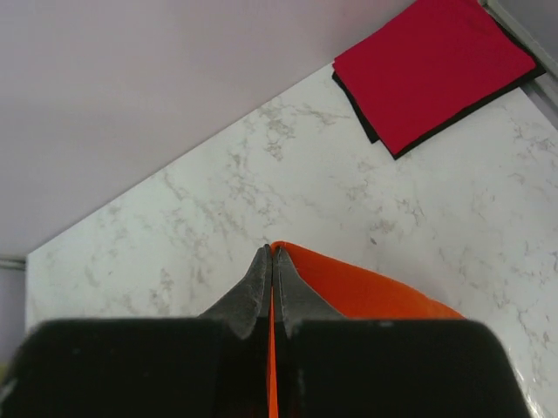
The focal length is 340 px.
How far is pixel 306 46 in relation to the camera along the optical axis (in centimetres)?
58.7

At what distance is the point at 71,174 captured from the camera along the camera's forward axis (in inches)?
27.08

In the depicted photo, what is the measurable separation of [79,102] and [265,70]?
0.315 meters

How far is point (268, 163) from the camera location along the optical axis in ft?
2.073

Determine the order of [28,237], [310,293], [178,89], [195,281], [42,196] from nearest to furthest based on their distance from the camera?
[310,293], [178,89], [195,281], [42,196], [28,237]

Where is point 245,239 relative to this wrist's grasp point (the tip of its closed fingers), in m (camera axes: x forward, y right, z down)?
(0.456, -0.055, 0.033)

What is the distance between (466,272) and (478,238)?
48 millimetres

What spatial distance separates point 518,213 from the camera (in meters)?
0.436

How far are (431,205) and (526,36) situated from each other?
301 millimetres

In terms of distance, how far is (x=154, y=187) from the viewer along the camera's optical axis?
746 millimetres

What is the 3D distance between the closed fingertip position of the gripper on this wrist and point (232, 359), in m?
0.103

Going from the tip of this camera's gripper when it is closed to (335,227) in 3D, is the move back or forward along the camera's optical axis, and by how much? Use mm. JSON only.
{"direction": "forward", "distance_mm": 390}

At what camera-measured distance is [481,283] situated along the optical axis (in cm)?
43.2

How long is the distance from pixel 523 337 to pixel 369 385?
19.00 inches

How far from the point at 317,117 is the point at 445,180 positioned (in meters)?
0.246

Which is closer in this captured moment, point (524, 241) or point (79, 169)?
point (524, 241)

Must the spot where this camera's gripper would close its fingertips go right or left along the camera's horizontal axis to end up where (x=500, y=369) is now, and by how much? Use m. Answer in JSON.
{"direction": "right", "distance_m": 0.023}

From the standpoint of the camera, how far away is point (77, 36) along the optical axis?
45.9cm

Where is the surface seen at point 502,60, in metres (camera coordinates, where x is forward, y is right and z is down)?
(0.471, 0.315, -0.209)

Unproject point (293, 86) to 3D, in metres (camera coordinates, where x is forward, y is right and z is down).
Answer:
(0.659, 0.031, -0.239)

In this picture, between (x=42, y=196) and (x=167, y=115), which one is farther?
(x=42, y=196)

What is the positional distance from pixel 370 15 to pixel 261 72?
0.674 ft

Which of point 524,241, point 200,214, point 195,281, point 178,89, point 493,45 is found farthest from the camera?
point 200,214

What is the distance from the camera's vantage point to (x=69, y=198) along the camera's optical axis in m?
0.754

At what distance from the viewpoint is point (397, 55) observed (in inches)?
21.51

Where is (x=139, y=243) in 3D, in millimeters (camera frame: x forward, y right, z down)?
(718, -291, 71)

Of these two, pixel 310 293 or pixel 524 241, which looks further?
pixel 524 241
